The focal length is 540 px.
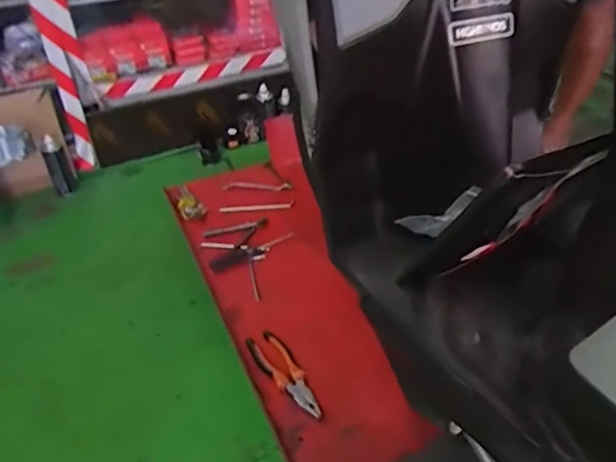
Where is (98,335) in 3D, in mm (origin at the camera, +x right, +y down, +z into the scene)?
(-455, 226, 1165)

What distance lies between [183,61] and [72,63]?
0.514 m

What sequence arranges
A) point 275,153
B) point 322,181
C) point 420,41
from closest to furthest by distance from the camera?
1. point 420,41
2. point 322,181
3. point 275,153

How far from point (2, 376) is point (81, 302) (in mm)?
208

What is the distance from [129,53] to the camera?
1795 mm

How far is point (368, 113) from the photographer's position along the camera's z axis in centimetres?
69.0

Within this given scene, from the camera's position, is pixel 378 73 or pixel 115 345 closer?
pixel 378 73

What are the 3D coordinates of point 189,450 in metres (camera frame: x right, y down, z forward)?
(-0.251, 0.464, 1.134)

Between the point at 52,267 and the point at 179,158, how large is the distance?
2.161 feet

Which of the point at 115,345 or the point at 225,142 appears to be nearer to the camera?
the point at 115,345

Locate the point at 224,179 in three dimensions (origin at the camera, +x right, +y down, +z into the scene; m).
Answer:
(-0.215, -0.133, 1.383)

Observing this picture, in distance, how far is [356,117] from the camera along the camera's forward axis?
2.284ft

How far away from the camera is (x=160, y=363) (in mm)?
1179

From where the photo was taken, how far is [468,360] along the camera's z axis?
0.510m

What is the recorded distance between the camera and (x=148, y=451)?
3.681ft

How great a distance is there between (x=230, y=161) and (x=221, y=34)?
1.556 feet

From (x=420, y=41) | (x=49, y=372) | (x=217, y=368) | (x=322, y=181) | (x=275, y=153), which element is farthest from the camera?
(x=275, y=153)

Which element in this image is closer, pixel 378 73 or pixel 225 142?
pixel 378 73

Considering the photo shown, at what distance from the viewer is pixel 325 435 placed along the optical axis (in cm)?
79.3

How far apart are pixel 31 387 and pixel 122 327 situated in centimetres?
20.7

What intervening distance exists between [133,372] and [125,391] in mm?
42

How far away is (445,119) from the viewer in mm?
678

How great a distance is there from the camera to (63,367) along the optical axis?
3.641ft
